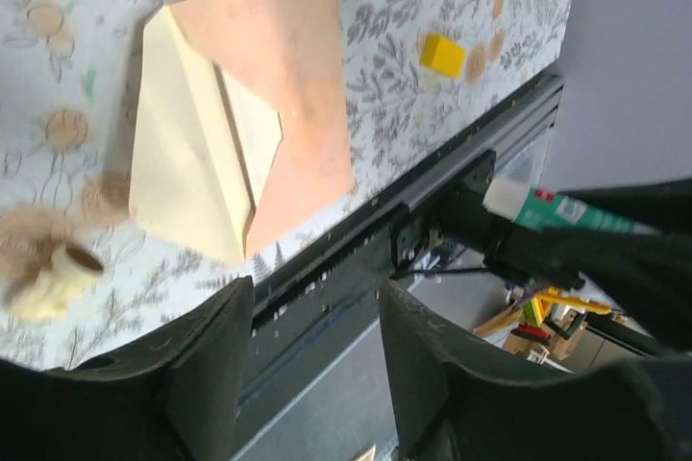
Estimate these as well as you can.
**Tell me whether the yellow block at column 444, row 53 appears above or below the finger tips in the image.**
The yellow block at column 444, row 53 appears above the finger tips in the image.

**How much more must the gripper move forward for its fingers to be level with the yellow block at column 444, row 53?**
Around 25.7 cm to go.

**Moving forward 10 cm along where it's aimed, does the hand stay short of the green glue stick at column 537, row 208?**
no

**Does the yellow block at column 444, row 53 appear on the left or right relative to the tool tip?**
Pretty sure it's right.

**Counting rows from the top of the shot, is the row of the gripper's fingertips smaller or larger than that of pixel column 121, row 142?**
The row number is larger for the gripper's fingertips.

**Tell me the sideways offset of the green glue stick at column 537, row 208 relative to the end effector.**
Looks like 10.7 cm to the right.

